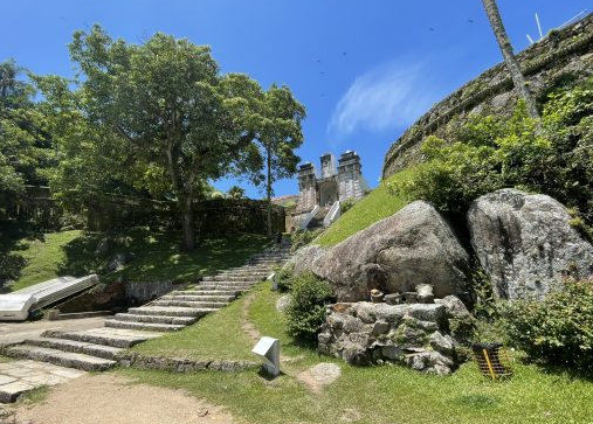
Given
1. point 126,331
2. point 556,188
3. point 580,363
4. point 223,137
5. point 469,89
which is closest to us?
point 580,363

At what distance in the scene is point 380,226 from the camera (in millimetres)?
6827

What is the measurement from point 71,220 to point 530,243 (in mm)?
23544

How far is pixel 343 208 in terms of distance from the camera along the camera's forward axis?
19897 mm

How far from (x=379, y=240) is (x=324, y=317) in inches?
71.5

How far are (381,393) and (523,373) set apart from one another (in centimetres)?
170

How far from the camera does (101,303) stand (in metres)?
13.0

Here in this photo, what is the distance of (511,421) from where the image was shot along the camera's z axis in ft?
10.7

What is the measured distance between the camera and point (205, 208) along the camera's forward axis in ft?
69.6

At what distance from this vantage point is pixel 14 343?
739cm

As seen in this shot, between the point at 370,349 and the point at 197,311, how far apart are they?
556 centimetres

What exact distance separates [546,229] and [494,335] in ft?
5.83

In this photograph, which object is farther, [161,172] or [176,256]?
[161,172]

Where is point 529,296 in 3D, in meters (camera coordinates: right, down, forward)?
(3.34, 1.22, 5.00)

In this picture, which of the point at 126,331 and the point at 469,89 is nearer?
the point at 126,331

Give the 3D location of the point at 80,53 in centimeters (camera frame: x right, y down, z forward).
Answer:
(-982, -719, 1470)

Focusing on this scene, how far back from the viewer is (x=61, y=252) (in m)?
16.7

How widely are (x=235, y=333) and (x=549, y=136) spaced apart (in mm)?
7399

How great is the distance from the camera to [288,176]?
20.1 m

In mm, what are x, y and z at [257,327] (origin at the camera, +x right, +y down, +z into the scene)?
(-918, 2712, 7694)

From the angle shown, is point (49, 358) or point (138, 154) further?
point (138, 154)

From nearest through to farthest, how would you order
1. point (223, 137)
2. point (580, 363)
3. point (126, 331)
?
point (580, 363)
point (126, 331)
point (223, 137)

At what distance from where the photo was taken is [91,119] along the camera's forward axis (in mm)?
14891
